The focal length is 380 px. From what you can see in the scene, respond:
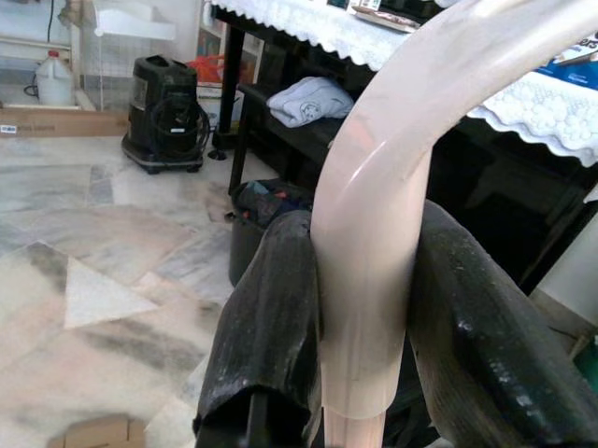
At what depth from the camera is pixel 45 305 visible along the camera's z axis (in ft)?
2.948

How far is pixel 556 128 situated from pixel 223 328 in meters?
0.823

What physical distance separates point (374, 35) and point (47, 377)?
3.526 ft

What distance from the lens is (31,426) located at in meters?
0.706

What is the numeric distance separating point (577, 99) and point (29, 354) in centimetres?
118.6

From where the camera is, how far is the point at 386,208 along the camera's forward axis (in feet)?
0.208

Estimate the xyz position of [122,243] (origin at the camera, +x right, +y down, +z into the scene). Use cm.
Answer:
(-51.3, 7.0, 111.6)

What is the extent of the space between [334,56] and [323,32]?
0.244ft

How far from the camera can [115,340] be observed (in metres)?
0.869

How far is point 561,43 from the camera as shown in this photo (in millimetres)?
63

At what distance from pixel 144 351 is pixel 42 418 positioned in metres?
0.209

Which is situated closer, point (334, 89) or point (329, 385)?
point (329, 385)

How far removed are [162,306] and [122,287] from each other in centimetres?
11.8

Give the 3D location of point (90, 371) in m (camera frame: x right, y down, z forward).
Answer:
(-0.439, 0.325, 0.805)

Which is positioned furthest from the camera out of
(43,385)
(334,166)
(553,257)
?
(553,257)

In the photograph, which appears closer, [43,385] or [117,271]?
[43,385]

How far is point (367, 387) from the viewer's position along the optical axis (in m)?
0.093

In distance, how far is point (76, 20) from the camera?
5.380ft

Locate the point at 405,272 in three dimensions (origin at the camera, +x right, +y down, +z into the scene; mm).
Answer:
(21, 10, 72)

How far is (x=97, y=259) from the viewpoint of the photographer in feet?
3.423

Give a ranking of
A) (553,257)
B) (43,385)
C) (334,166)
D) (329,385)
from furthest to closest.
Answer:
(553,257) → (43,385) → (329,385) → (334,166)

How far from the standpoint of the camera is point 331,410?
0.330 ft

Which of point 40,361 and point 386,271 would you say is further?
point 40,361
